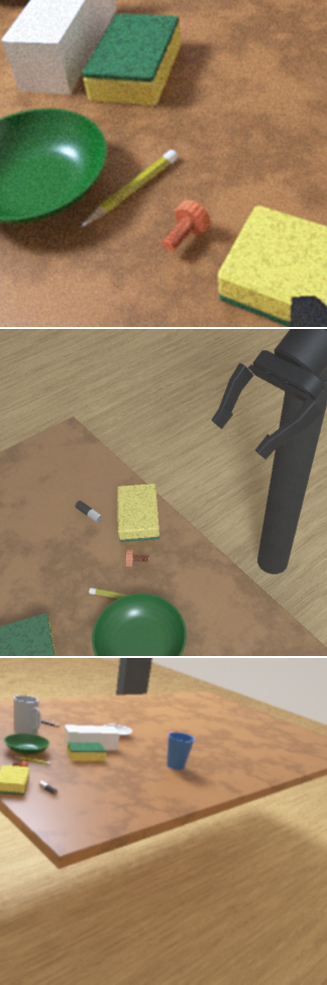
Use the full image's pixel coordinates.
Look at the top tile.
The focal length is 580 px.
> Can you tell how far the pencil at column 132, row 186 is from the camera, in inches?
About 16.6 inches.
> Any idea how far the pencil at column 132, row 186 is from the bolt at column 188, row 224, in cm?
6.1 centimeters or so.
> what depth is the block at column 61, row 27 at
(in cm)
Around 50.4 centimeters.
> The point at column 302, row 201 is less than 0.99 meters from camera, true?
Yep
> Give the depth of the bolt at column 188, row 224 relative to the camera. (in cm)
I'd say 38.1 centimeters.
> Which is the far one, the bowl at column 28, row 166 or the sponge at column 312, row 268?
The bowl is further away.
